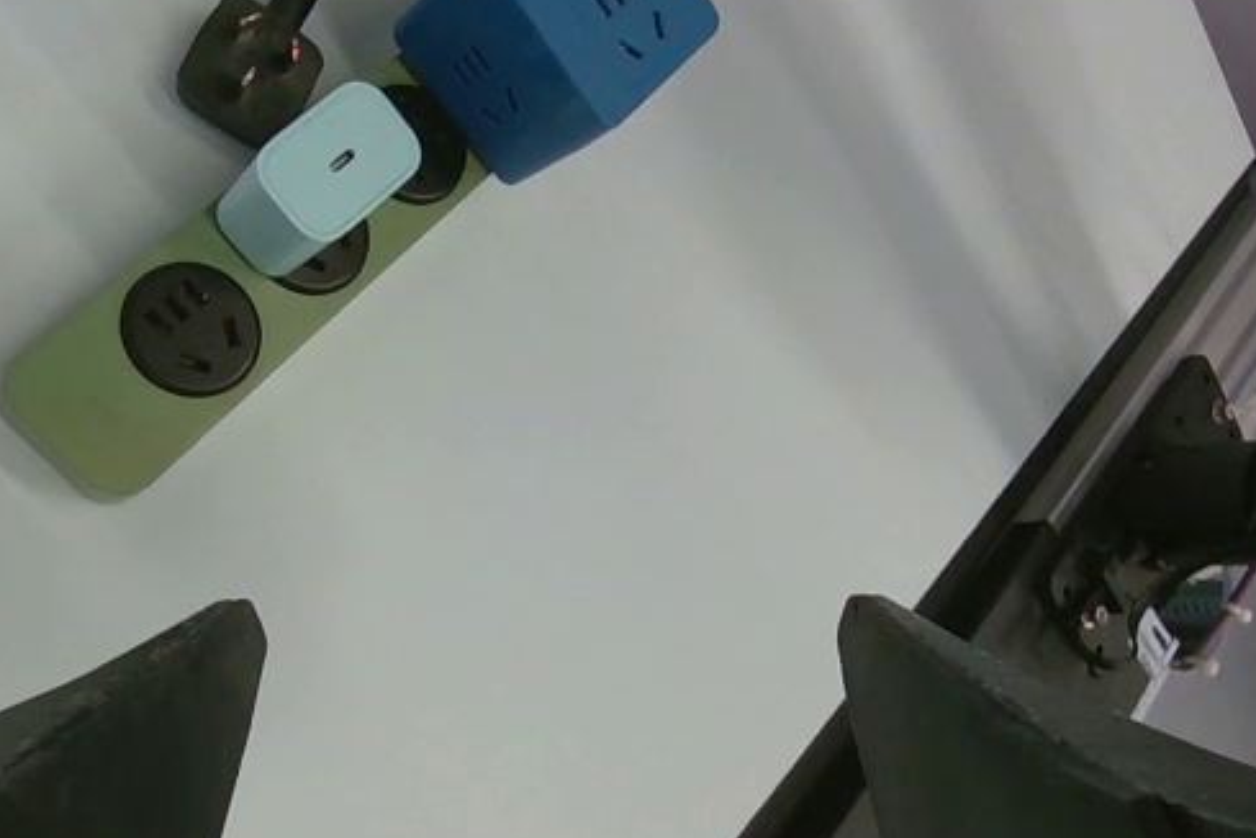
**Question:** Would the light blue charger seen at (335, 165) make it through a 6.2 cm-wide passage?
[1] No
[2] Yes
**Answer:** [2] Yes

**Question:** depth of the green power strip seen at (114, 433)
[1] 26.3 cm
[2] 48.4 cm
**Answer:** [1] 26.3 cm

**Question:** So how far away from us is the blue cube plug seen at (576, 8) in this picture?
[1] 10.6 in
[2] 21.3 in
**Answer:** [1] 10.6 in

